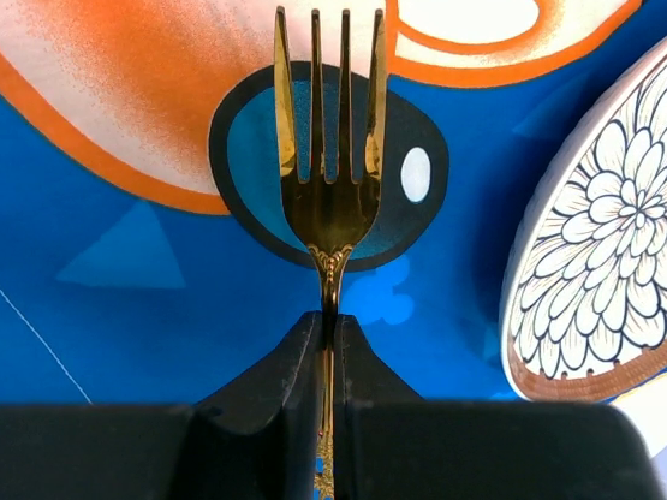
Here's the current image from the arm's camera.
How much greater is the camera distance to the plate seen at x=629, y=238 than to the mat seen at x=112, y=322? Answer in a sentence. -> Depth difference is 82 mm.
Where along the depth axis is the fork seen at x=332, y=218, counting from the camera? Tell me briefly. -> Looks like 129 mm.
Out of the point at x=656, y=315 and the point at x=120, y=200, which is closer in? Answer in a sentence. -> The point at x=120, y=200 is the nearer one.
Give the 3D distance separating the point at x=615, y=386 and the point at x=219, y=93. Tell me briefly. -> ~256 mm
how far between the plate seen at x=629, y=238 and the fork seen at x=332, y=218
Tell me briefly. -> Close to 180 mm.
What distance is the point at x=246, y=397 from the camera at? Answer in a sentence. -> I'd estimate 81 mm.
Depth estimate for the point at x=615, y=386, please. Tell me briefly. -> Maybe 253 mm.
